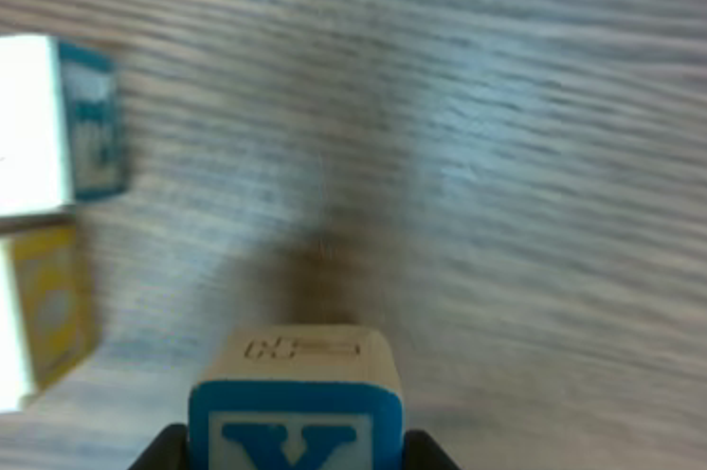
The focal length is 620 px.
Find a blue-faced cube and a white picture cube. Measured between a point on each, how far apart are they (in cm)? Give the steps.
Blue-faced cube: at (294, 406), depth: about 8.1 cm
White picture cube: at (0, 141), depth: about 10.5 cm
Offset in the image plane: about 6.4 cm
Depth offset = 10.5 - 8.1 = 2.4 cm
Distance = sqrt(offset in the image plane^2 + depth offset^2) = sqrt(6.4^2 + 2.4^2) = 6.8 cm
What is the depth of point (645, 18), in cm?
12.5
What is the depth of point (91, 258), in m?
0.137
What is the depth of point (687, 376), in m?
0.134
